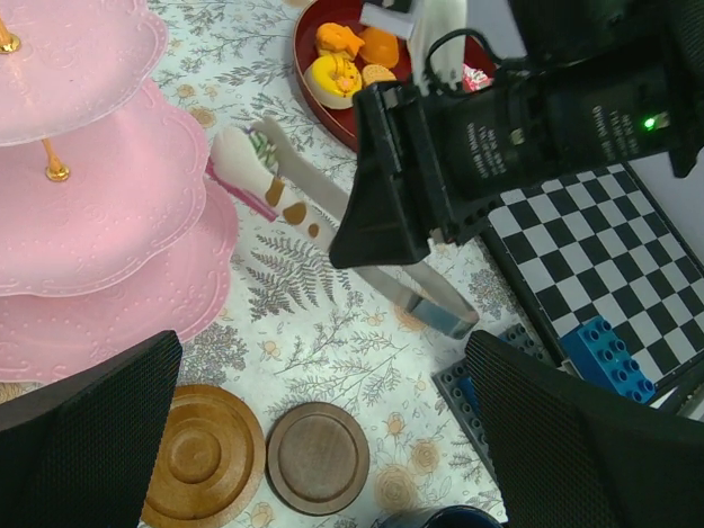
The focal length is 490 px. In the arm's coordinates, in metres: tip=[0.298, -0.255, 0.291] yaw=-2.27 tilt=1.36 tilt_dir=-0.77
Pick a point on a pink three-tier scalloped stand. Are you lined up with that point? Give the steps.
Pink three-tier scalloped stand: pixel (12, 338)
Where the gripper would land, going straight down: (221, 449)
Gap right in the image: about -0.164 m
Gap up in the image: about 0.072 m
Image right, in the arm's axes = (cos(yaw), sin(yaw)) = (cos(-2.27), sin(-2.27)) = (-0.644, -0.765)
Image up, in the arm's axes = (-sin(yaw), cos(yaw)) = (0.765, -0.644)
Move = gap right * image right + gap up * image up = -0.164 * (-0.644, -0.765) + 0.072 * (0.765, -0.644) = (0.161, 0.079) m
Target = tip + move = (0.298, -0.255) + (0.161, 0.079) = (0.459, -0.176) m
Distance to move = sqrt(0.161^2 + 0.079^2) = 0.179 m
Lined up (within 0.02 m)? 0.179 >= 0.02, so no
